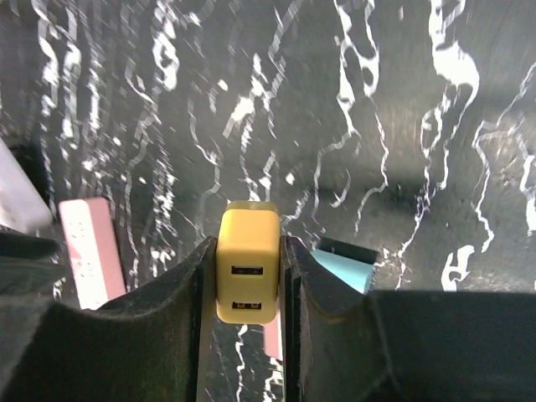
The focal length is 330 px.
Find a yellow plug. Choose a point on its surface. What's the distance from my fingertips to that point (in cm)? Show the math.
Where the fingertips would meet: pixel (250, 241), depth ≈ 14.9 cm
Yellow plug: pixel (247, 286), depth ≈ 13.1 cm
Forward = object depth - fingertip depth = 13.1 - 14.9 = -1.8 cm
Right of the fingertips ≈ 0.0 cm
Down from the fingertips ≈ 1.6 cm
Distance = √(forward² + right² + down²) = √((-1.8)² + 0.0² + 1.6²) = 2.4 cm
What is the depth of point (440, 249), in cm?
20.3
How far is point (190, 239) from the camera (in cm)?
30.0
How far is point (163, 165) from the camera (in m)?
0.299
